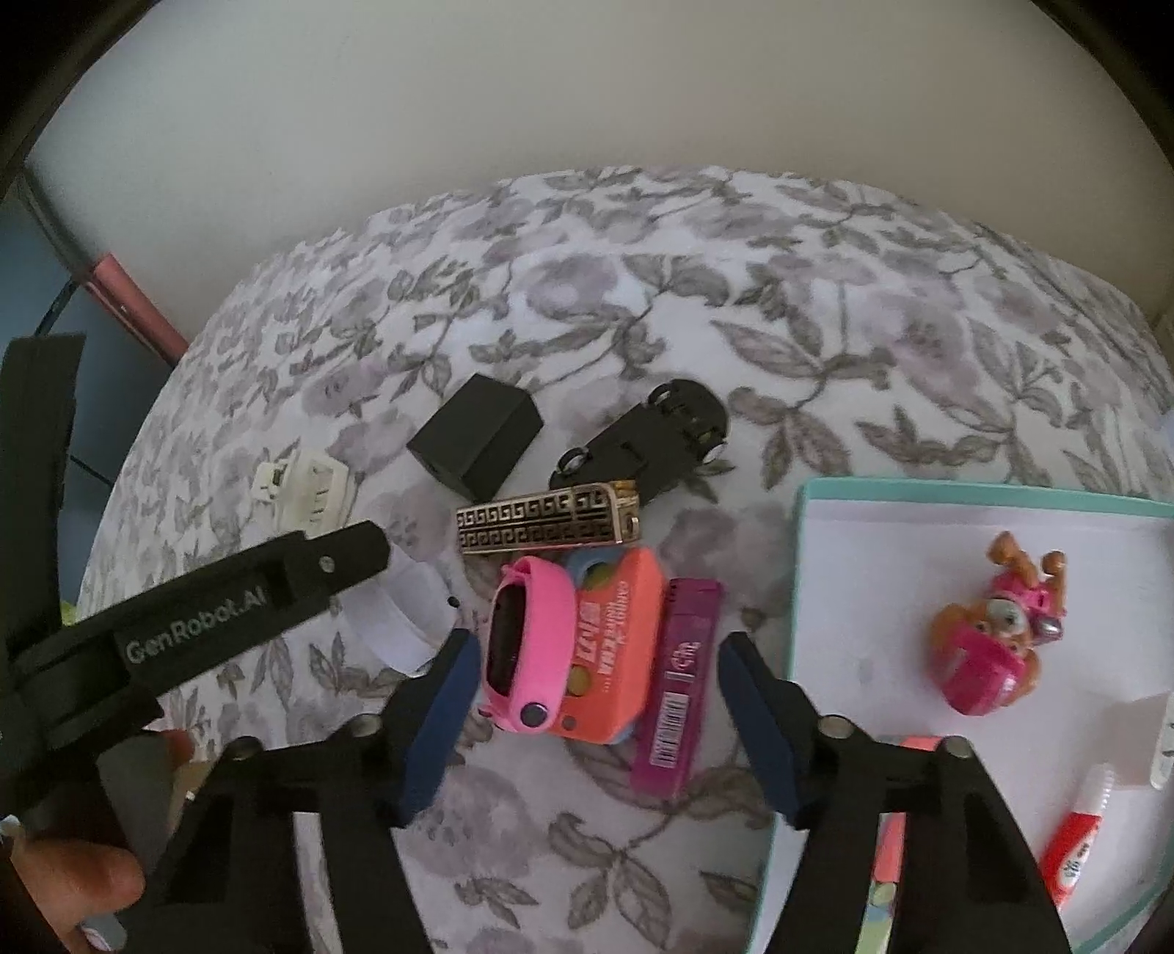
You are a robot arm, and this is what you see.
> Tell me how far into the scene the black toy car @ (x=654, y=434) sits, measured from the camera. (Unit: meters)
0.168 meters
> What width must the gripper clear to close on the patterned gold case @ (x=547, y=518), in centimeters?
2.0 centimeters
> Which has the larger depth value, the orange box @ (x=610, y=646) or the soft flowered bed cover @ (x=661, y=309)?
the soft flowered bed cover
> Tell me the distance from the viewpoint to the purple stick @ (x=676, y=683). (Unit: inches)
5.7 inches
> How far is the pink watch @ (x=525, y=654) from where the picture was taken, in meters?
0.124 meters
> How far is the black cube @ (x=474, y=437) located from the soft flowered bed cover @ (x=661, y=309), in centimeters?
12.7 centimeters
